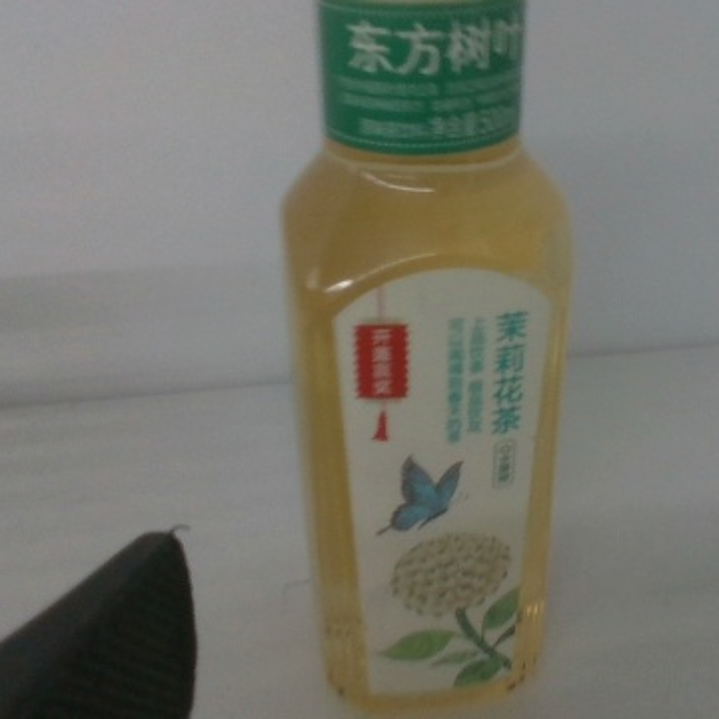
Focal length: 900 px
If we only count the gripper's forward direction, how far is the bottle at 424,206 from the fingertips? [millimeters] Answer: 69 mm
